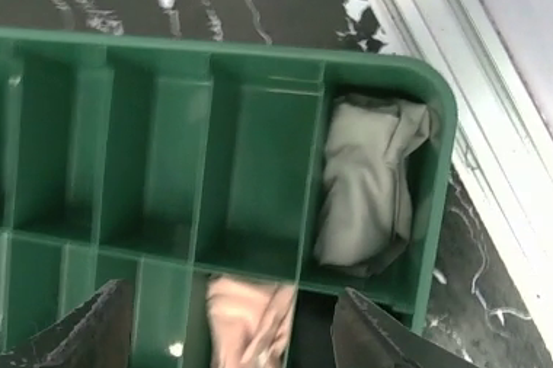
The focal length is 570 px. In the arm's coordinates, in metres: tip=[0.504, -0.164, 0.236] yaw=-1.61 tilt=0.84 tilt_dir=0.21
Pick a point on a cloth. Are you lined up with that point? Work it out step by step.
Cloth: pixel (365, 218)
Going straight down, the gripper lands at: (312, 239)
Offset right in the image ≈ 0.028 m
Offset up in the image ≈ 0.011 m
Image right, in the arm's axes = (cos(yaw), sin(yaw)) = (cos(-1.61), sin(-1.61)) = (-0.039, -0.999)
Image up, in the arm's axes = (-sin(yaw), cos(yaw)) = (0.999, -0.039)
Move = offset right · image right + offset up · image up = 0.028 · (-0.039, -0.999) + 0.011 · (0.999, -0.039) = (0.010, -0.028) m
Target = tip + move = (0.504, -0.164) + (0.010, -0.028) = (0.514, -0.192) m
Distance to move = √(0.010² + (-0.028)²) = 0.030 m
Lined up (within 0.02 m)? 0.030 ≥ 0.02, so no
